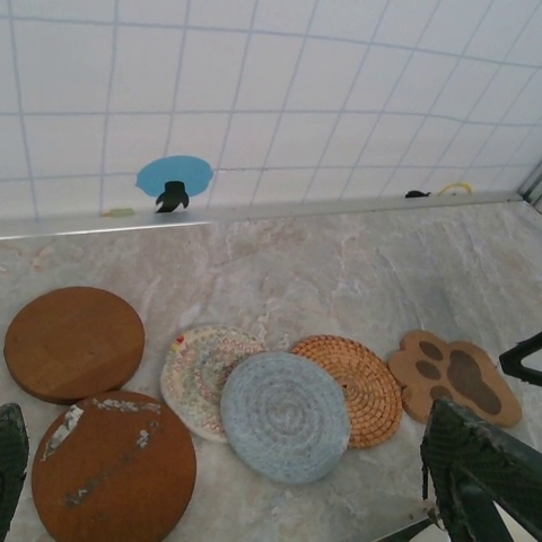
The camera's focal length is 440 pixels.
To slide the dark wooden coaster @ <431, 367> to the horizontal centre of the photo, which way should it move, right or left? left
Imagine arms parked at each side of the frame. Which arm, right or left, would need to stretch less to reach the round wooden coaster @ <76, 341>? left
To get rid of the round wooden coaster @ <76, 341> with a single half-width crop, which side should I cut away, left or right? left
